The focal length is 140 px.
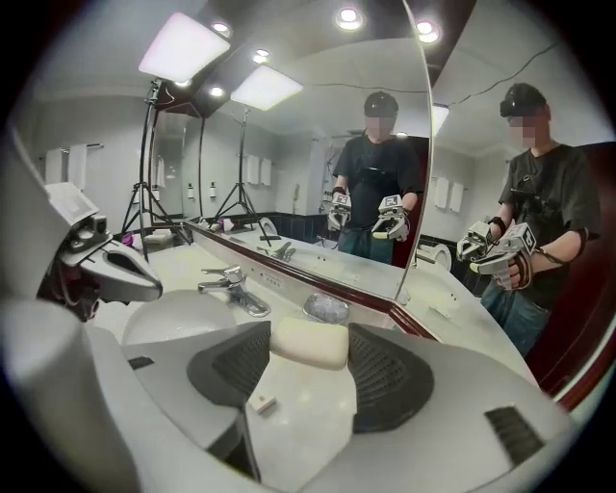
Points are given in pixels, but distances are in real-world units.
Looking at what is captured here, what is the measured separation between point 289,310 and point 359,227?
27.79 inches

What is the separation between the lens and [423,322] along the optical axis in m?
0.223

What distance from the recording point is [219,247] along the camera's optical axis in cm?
65.1

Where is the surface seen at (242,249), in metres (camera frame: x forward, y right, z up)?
(0.540, -0.267, 0.002)

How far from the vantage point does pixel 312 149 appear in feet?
5.666

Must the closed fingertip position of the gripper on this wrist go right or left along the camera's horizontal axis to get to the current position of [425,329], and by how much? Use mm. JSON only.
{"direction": "right", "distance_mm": 222}

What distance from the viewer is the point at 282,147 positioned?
73.61 inches

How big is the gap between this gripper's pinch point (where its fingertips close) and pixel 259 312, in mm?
357

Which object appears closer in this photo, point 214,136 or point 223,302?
point 223,302

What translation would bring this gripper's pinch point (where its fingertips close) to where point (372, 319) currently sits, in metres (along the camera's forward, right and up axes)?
(0.211, 0.161, -0.114)

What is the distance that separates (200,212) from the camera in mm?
1303

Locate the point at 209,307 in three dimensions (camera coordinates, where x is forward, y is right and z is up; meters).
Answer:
(0.396, -0.325, -0.185)

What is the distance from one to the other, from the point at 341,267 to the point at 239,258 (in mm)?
503

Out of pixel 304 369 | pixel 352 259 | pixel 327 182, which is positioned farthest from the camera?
pixel 327 182

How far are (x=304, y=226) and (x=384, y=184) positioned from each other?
1.433 m

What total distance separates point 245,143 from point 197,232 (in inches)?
55.05

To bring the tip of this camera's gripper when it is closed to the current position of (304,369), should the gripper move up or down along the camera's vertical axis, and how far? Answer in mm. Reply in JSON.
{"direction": "down", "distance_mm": 201}

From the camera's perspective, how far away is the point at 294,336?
0.330 feet

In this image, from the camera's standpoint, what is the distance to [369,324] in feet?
1.067

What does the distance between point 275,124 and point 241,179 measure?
143.0 centimetres

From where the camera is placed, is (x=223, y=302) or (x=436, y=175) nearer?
(x=223, y=302)

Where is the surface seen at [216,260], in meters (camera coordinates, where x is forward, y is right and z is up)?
(0.684, -0.493, -0.053)

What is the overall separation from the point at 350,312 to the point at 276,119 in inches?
90.84

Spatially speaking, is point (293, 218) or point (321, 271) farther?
point (293, 218)

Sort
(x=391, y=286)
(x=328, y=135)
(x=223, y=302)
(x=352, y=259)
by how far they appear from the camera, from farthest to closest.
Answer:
(x=328, y=135) → (x=352, y=259) → (x=391, y=286) → (x=223, y=302)

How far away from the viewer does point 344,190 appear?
0.869 meters

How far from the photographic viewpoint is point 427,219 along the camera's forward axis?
1.563 metres
